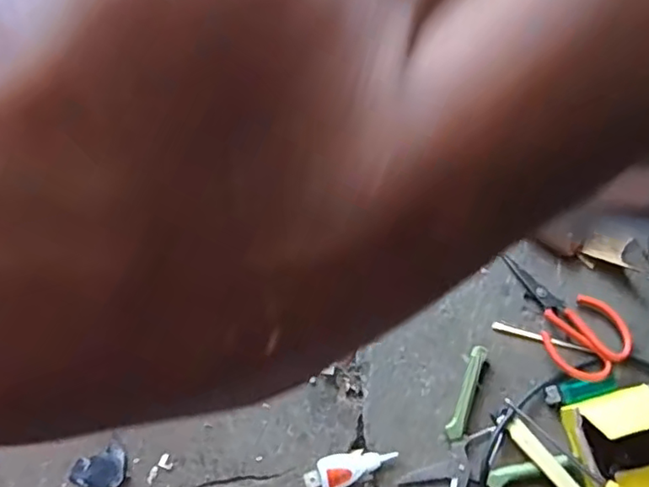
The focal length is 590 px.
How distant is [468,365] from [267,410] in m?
0.216

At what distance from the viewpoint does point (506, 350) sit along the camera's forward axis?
63.5 centimetres

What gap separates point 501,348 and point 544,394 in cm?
6.4

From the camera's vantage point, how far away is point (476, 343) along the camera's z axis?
0.639m

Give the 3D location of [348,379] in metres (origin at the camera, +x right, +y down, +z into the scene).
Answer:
(0.027, 0.145, 0.637)

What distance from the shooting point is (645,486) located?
53.1cm

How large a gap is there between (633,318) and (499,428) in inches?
7.96

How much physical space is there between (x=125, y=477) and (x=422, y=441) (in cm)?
29.8

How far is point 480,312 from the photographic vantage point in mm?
654

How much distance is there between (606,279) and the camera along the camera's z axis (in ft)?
2.151

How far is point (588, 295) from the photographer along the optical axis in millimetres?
641

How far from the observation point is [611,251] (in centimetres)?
65.9

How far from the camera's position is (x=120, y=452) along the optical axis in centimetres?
62.2

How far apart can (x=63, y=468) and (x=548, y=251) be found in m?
0.561

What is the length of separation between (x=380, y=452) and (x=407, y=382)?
7.6 centimetres

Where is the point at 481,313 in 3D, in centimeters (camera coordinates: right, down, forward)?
(17.9, 7.9, 65.3)

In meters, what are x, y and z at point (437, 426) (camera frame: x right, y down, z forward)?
(0.120, 0.193, 0.619)

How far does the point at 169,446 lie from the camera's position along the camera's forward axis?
0.623 metres
